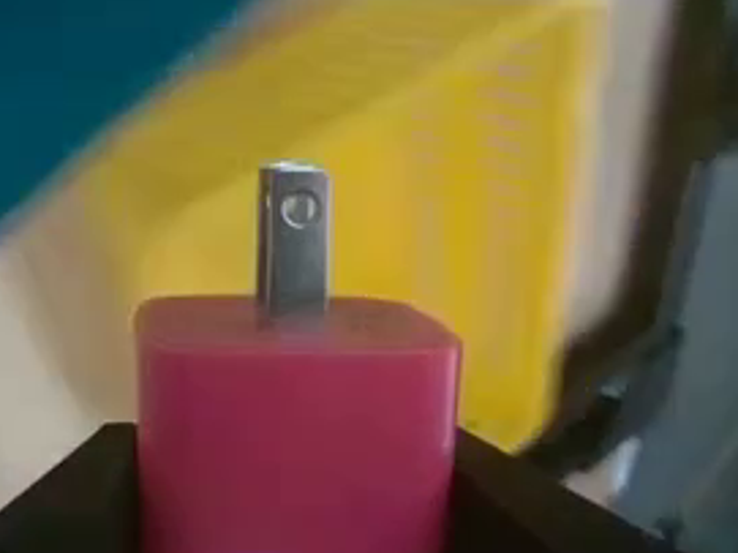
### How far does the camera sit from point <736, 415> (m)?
4.137 meters

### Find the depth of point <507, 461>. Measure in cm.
9.8 centimeters

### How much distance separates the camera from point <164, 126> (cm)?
18.8 centimeters

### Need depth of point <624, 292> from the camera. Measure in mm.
438 millimeters

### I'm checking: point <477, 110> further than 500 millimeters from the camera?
No

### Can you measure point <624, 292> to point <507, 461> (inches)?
13.9 inches

